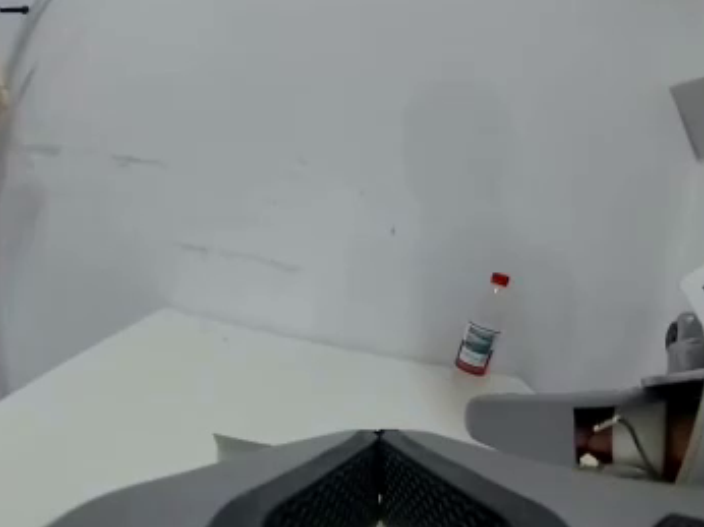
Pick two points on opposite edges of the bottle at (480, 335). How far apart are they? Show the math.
True size: about 20.0 cm
Edge pixels: (468, 373), (502, 272)
Size in the image = sqrt((502 - 468)^2 + (373 - 272)^2) = 107 px
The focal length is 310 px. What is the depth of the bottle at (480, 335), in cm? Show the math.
Distance = focal length * true size / size in the image = 310 * 20.0 / 107 = 57.9 cm
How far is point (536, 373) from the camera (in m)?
0.695
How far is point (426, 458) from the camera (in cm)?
8.3
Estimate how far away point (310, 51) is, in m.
0.547
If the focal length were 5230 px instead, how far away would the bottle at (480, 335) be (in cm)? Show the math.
Distance = focal length * true size / size in the image = 5230 * 20.0 / 107 = 977.6 cm
